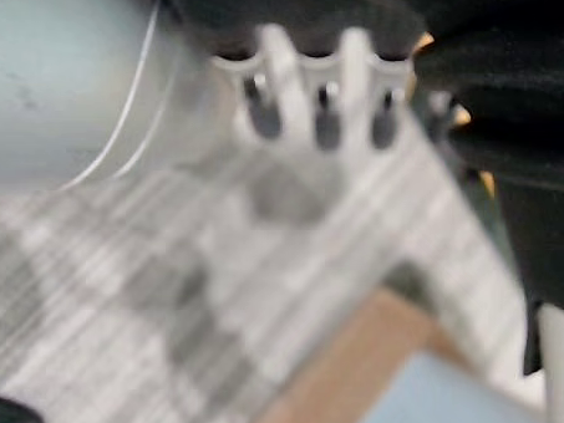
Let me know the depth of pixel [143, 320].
Roughly 59 cm.
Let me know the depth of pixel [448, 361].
Roughly 53 cm.
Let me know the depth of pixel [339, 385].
Roughly 61 cm.
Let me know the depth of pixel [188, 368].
Roughly 62 cm.
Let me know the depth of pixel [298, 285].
Roughly 67 cm.
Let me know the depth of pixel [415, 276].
Roughly 76 cm.
